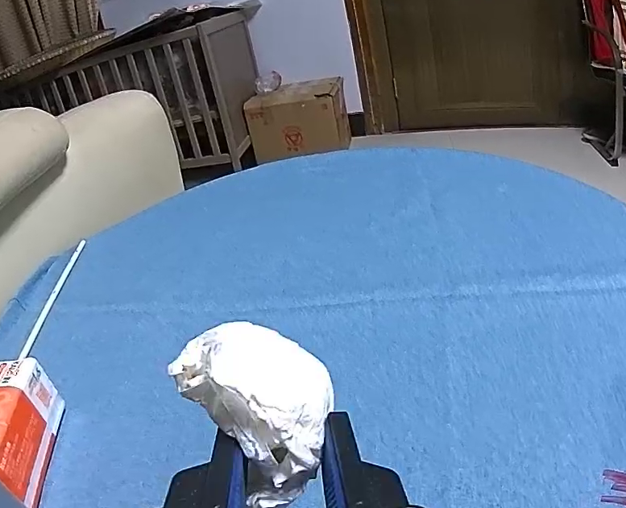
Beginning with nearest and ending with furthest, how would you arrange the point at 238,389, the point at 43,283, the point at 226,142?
1. the point at 238,389
2. the point at 43,283
3. the point at 226,142

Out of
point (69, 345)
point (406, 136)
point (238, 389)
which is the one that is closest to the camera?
point (238, 389)

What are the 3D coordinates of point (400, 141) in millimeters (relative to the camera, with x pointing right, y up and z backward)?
(483, 620, -2639)

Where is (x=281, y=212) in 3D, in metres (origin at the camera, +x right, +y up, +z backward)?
(-0.046, 0.060, -0.724)

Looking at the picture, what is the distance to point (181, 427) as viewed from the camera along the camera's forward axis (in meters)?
0.403

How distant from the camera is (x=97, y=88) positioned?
2098 millimetres

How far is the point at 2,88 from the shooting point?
2089 mm

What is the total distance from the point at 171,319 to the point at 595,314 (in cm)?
45.8

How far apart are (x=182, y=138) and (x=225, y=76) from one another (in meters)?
0.353

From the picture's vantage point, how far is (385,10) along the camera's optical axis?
2419 mm

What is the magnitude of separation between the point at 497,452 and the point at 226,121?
2.049m

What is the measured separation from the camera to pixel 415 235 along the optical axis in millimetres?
610

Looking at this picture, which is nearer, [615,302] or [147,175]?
[615,302]

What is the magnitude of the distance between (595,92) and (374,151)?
2318mm

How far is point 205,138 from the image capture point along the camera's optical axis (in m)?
2.212

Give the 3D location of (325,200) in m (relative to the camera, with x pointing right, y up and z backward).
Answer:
(0.018, 0.079, -0.734)

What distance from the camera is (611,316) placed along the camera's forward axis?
0.426 m

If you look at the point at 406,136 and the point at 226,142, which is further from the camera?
the point at 406,136

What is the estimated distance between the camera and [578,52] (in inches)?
91.52

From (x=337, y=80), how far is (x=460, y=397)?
2396 mm

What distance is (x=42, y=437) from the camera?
369 millimetres

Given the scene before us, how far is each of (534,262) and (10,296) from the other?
2.221ft

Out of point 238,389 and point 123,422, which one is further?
point 123,422
